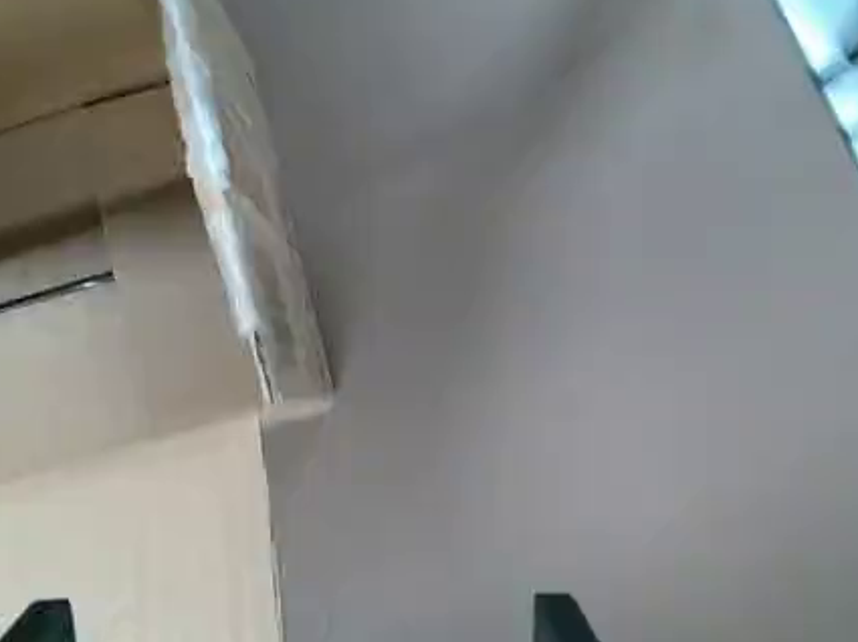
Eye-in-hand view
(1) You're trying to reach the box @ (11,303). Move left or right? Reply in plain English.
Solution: To reach the box @ (11,303), the hand has to go left.
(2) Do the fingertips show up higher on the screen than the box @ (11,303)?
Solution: No.
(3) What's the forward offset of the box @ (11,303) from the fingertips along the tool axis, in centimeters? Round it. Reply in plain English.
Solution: Along where the gripper points, the separation between its tips and the box @ (11,303) is 35 centimeters.
